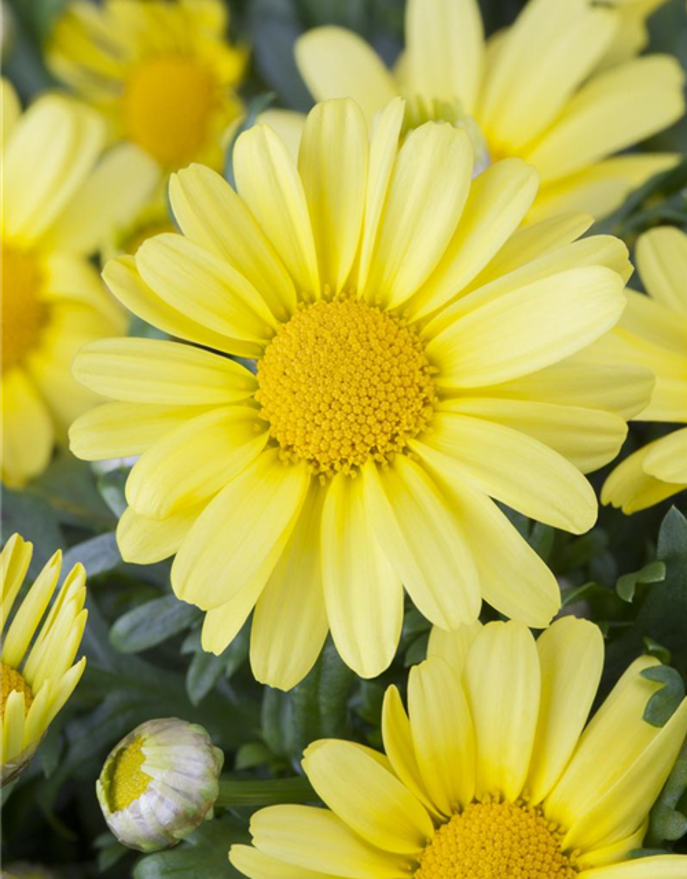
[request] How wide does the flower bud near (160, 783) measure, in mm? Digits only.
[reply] 13
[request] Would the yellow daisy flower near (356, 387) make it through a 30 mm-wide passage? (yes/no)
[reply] no
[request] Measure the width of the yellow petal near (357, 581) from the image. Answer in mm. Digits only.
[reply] 6
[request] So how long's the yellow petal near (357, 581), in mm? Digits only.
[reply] 18
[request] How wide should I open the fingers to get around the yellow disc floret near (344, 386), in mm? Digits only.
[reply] 16
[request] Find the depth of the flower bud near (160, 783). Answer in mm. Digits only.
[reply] 166
